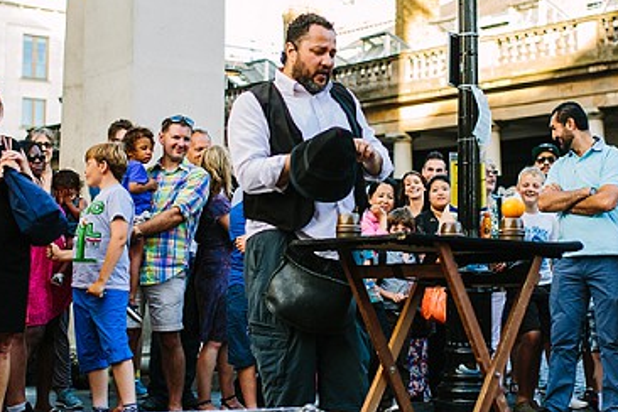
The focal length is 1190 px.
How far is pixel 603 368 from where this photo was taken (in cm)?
797

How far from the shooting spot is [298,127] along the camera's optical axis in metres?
4.97

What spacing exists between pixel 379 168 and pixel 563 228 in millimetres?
3431

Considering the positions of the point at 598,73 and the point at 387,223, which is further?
the point at 598,73

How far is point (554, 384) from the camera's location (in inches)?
320

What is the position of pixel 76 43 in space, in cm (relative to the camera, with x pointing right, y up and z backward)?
(-196, 139, -1034)

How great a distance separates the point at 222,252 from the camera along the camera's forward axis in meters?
8.52

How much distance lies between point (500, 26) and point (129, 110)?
969 inches

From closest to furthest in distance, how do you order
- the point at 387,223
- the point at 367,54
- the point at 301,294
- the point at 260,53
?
1. the point at 301,294
2. the point at 387,223
3. the point at 367,54
4. the point at 260,53

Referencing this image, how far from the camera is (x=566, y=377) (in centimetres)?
810

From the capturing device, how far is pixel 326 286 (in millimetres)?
4838

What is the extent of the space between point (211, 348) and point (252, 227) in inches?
137

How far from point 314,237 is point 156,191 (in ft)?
11.6

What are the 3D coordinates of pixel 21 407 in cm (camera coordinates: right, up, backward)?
(-186, -131, -796)

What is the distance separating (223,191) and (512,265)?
3728 millimetres

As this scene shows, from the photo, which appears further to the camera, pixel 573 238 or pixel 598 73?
pixel 598 73

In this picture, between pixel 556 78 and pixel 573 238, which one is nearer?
pixel 573 238

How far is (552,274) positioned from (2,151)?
3765mm

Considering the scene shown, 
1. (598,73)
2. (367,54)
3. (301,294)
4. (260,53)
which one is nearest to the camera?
(301,294)

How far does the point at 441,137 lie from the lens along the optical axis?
1254 inches

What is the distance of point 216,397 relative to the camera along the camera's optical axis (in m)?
9.85

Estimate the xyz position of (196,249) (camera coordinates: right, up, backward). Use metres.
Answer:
(-0.79, -0.30, -8.50)

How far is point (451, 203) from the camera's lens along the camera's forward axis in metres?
10.2
